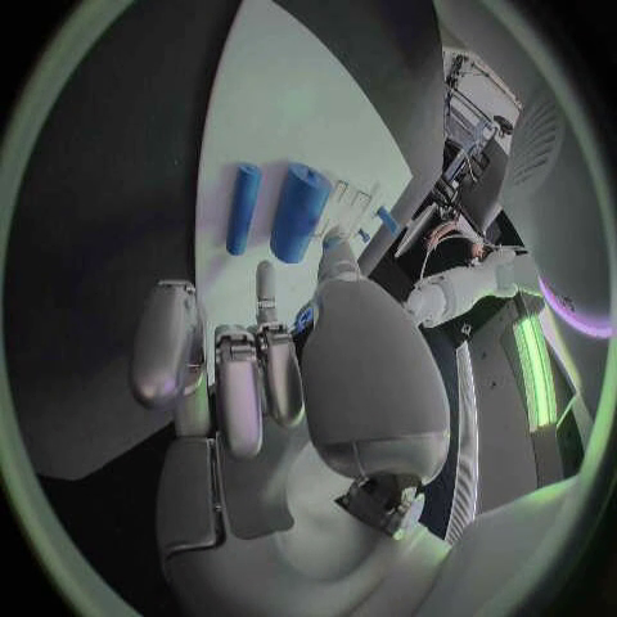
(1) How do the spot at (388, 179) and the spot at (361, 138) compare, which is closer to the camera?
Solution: spot at (361, 138)
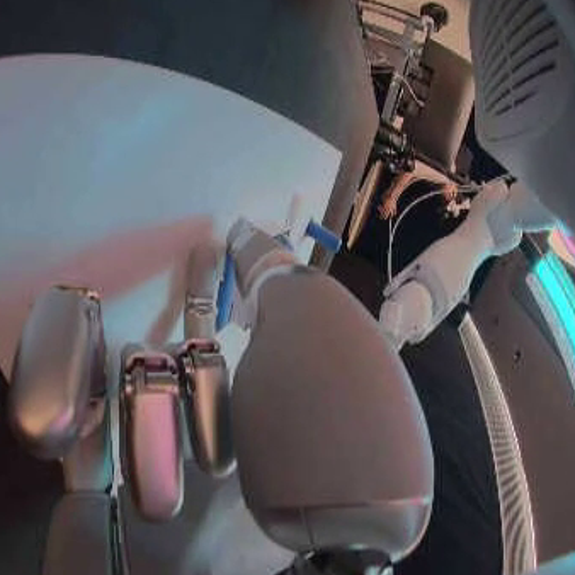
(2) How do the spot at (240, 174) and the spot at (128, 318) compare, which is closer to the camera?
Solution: spot at (128, 318)
